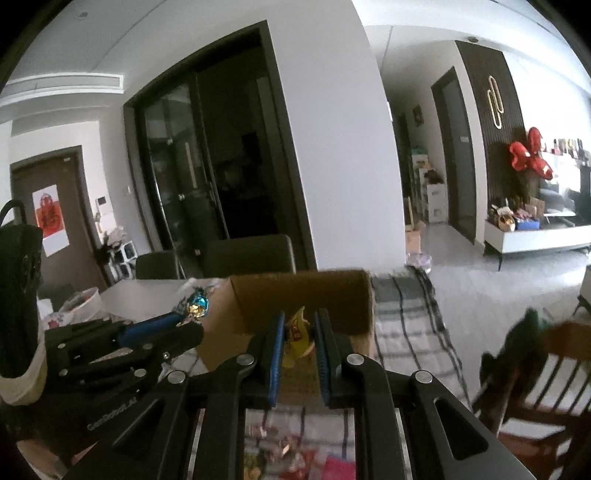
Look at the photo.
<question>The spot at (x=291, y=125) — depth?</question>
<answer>120.0 cm.</answer>
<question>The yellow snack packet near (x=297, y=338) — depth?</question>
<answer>11.4 cm.</answer>
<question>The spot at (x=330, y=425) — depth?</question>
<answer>23.8 cm.</answer>
